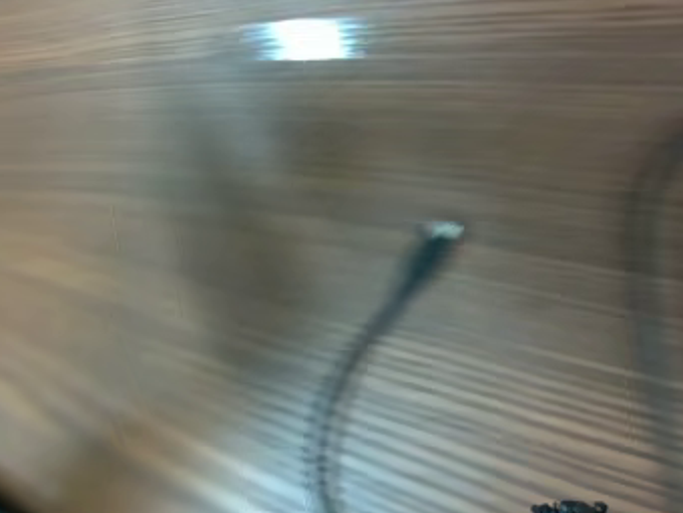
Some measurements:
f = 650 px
Compare pixel (557, 77) with pixel (232, 345): which one is closer to the camera?
Answer: Pixel (557, 77).
Compare pixel (410, 174) with pixel (657, 457): which one is closer to the camera?
Answer: Pixel (657, 457).
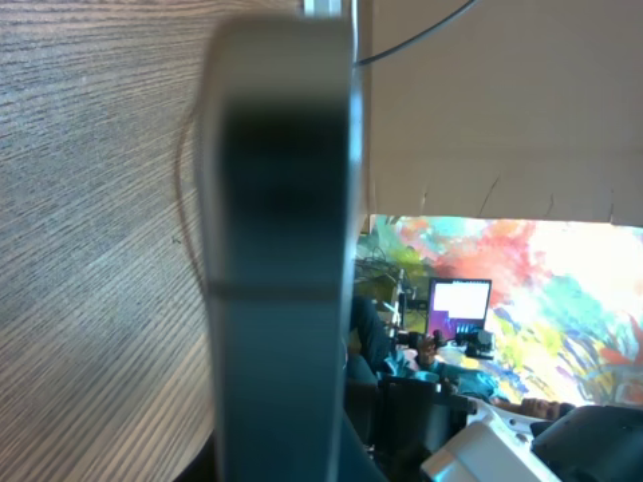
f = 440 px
Compare pixel (551, 115) with pixel (557, 264): which one is closer to the camera?
Answer: Pixel (551, 115).
Compare pixel (449, 304) with pixel (596, 131): which one is closer to the camera?
Answer: Pixel (596, 131).
